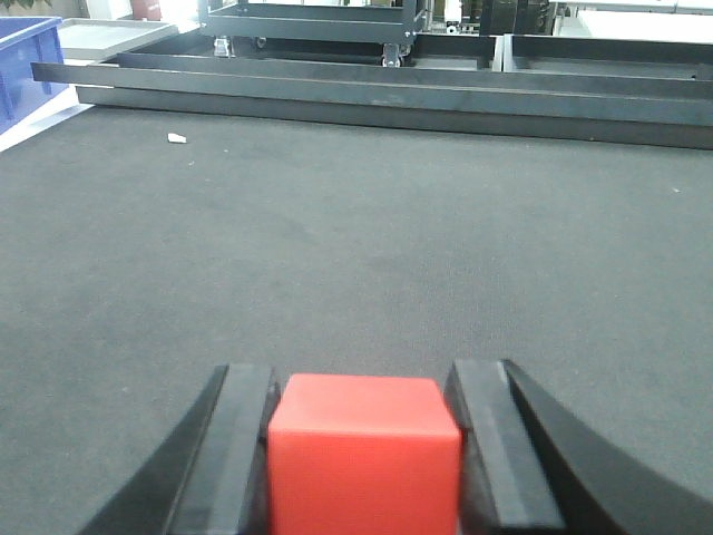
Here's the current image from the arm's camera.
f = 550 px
> Camera distance of the point at column 652, row 406, in cm?
Its depth is about 45.7 centimeters.
> Camera distance of the point at column 220, row 453, in cm?
Its depth is about 8.7 centimeters.
> Camera distance of the point at column 466, row 210, in cm?
Its depth is about 75.1 centimeters.
